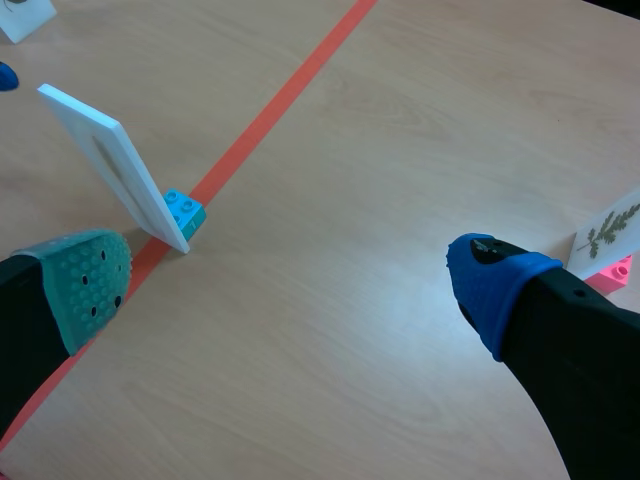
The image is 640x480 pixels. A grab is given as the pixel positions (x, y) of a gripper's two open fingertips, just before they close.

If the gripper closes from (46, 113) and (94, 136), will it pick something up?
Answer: No

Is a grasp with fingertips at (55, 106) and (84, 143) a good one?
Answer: No

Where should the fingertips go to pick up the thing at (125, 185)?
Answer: [[43, 122], [160, 166]]

